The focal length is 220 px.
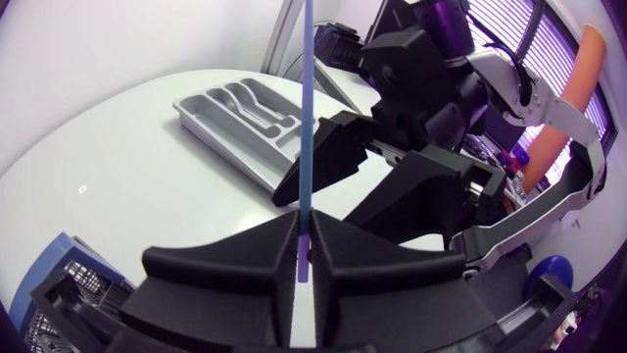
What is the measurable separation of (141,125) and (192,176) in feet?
0.69

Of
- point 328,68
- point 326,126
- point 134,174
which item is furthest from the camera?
point 328,68

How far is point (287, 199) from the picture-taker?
164 mm

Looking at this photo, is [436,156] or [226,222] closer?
[436,156]

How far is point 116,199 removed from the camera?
281mm

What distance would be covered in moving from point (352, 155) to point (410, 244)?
38.4 cm

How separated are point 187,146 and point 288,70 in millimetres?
1008

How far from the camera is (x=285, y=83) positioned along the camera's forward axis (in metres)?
0.82

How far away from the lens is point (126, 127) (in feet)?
1.30

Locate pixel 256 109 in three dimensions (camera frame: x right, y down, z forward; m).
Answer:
(-0.133, -0.140, 0.594)

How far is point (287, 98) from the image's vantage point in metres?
0.62

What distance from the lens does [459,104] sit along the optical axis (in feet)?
0.43

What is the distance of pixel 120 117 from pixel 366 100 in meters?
0.98

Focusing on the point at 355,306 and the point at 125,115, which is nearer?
the point at 355,306

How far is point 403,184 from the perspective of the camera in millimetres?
100

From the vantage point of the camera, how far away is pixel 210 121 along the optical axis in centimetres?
51.1

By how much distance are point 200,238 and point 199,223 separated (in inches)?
1.13

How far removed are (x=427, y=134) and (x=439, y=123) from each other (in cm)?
1.5

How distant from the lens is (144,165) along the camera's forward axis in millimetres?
355

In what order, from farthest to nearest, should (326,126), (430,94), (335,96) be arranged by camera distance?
1. (335,96)
2. (326,126)
3. (430,94)

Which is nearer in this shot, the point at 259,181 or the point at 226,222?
the point at 226,222

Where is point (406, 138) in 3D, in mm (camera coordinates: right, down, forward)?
(65, -14, 130)

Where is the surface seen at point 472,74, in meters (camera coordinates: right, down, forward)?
(0.145, -0.074, 0.140)
